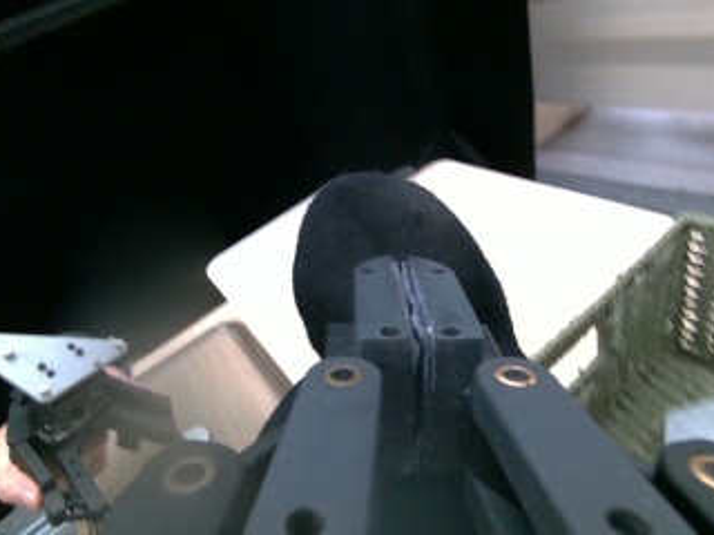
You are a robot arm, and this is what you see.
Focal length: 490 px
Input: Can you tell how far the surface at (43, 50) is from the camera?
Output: 102.8cm
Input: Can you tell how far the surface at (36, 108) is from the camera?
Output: 105.3cm
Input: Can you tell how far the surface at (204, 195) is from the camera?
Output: 132.4cm
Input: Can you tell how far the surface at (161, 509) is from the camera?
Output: 4.9cm
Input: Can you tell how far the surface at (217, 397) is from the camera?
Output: 48.7cm
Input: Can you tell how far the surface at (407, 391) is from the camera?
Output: 8.1cm
